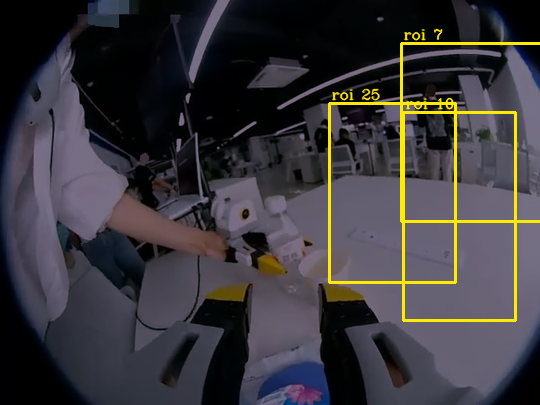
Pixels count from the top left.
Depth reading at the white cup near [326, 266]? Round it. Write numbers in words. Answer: twenty-five centimetres
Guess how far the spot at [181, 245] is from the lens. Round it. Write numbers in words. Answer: thirty-one centimetres
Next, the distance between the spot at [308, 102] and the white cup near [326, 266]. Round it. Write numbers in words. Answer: five hundred eighty-five centimetres
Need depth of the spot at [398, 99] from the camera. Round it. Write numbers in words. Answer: three hundred fifty-five centimetres
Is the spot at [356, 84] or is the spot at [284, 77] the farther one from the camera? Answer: the spot at [356, 84]
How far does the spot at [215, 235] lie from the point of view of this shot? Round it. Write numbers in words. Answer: thirty-five centimetres
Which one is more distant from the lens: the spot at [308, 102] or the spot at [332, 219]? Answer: the spot at [308, 102]
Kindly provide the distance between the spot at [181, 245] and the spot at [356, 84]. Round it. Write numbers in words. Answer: five hundred sixty-six centimetres
